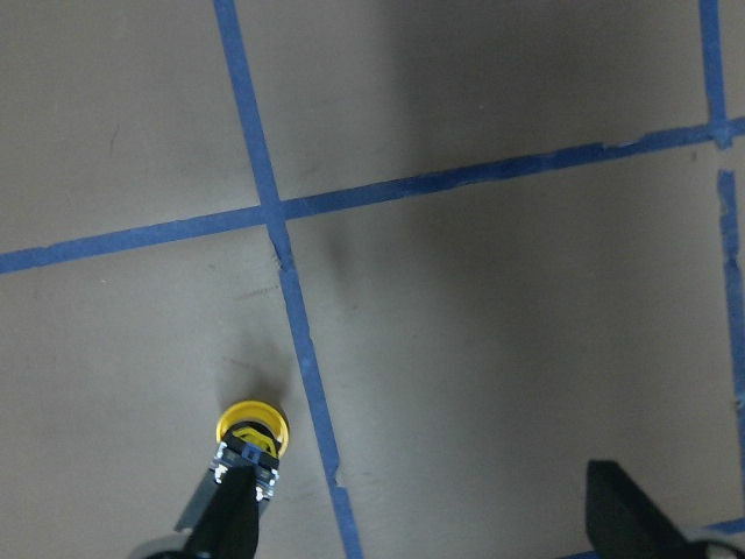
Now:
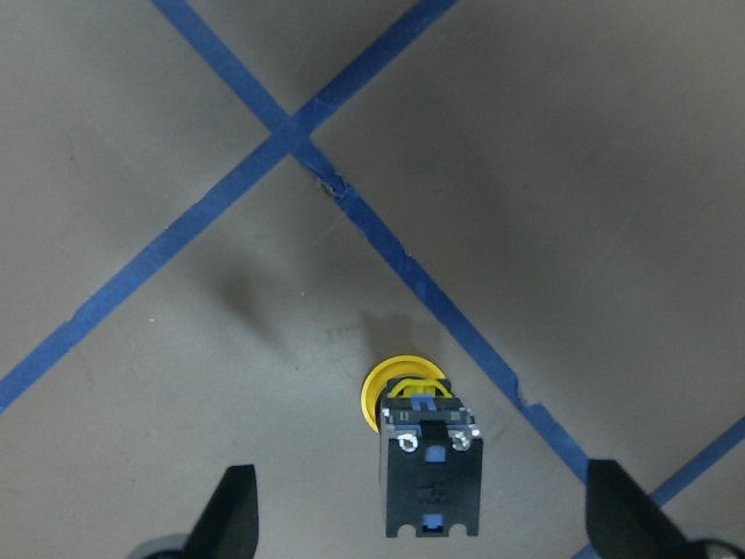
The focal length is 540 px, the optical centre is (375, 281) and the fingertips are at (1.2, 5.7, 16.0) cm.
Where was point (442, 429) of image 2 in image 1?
[251, 479]
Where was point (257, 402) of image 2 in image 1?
[146, 378]
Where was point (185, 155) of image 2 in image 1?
[193, 185]
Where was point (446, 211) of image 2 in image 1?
[351, 323]
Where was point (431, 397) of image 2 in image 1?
[260, 451]
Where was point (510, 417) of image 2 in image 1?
[319, 487]
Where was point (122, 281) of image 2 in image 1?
[98, 243]
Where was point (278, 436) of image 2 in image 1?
[148, 409]
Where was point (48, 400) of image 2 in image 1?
out of view
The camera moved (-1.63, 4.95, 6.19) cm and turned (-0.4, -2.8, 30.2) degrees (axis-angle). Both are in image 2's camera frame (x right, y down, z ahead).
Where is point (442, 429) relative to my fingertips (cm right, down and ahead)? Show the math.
In image 1: (251, 479)
Lens distortion: small
Without the rotation = (251, 479) rotated by (0.4, 2.8, -30.2) degrees = (392, 502)
Shift in y = 502 - 429 = 73 px
Pixels from centre = 502 - 281 = 221 px
Depth = (focal length × move down - pixels from centre × move ahead) / shift = (540 × 4.95 - 221 × 6.19) / 73 = (2673 - 1367.99) / 73 = 1305.01 / 73 = 17.9 cm
Right of the camera = (x - centre x) × depth / focal length = (442 - 375) × 17.9 / 540 = 2.2 cm
Down from the camera = (y - centre y) × depth / focal length = (429 - 281) × 17.9 / 540 = 4.9 cm
Offset = (right, down, depth) - fingertips = (2.2, 4.9, 17.9) - (1.2, 5.7, 16.0) = (1.0, -0.8, 1.9) cm
Would the fingertips close on that exact spot? no
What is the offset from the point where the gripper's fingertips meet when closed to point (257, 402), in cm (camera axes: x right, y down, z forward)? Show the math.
In image 1: (146, 378)
Lens distortion: small
Without the rotation = (146, 378) rotated by (0.4, 2.8, -30.2) degrees = (253, 466)
Shift in y = 466 - 402 = 64 px
Pixels from centre = 466 - 281 = 185 px
Depth = (focal length × move down - pixels from centre × move ahead) / shift = (540 × 4.95 - 185 × 6.19) / 64 = (2673 - 1145.15) / 64 = 1527.85 / 64 = 23.9 cm
Right of the camera = (x - centre x) × depth / focal length = (257 - 375) × 23.9 / 540 = -5.2 cm
Down from the camera = (y - centre y) × depth / focal length = (402 - 281) × 23.9 / 540 = 5.4 cm
Offset = (right, down, depth) - fingertips = (-5.2, 5.4, 23.9) - (1.2, 5.7, 16.0) = (-6.4, -0.3, 7.9) cm
Would the fingertips close on that exact spot? no
